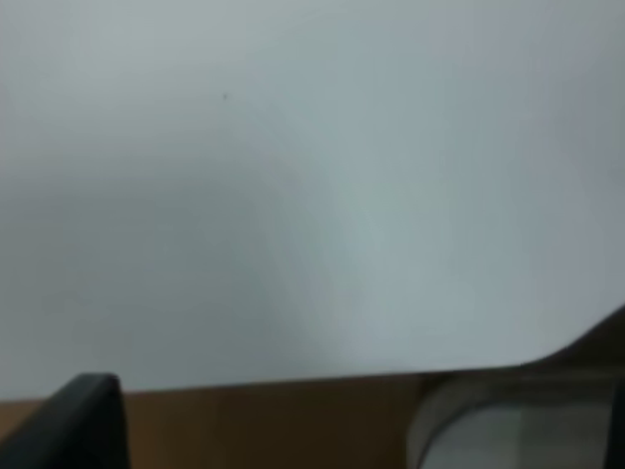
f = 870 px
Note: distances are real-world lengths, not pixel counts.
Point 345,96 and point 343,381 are 100 millimetres apart.
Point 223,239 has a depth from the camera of 303 millimetres.
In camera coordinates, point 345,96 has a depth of 300 millimetres.
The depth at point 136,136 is 302 millimetres.
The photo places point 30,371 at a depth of 306 millimetres.
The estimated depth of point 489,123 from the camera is 300 millimetres.
